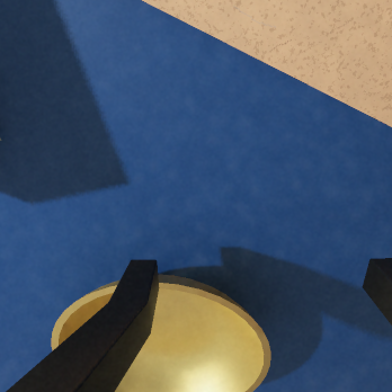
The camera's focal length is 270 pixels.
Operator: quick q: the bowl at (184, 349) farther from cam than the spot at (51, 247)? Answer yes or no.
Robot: Yes.
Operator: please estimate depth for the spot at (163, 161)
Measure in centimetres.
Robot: 10.0 cm.
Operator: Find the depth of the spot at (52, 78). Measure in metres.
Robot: 0.087 m.
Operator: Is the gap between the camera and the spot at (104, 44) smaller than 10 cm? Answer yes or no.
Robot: Yes.
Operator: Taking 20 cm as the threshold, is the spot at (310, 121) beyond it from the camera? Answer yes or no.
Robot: No.
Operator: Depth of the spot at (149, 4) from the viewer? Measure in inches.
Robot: 3.0 in.
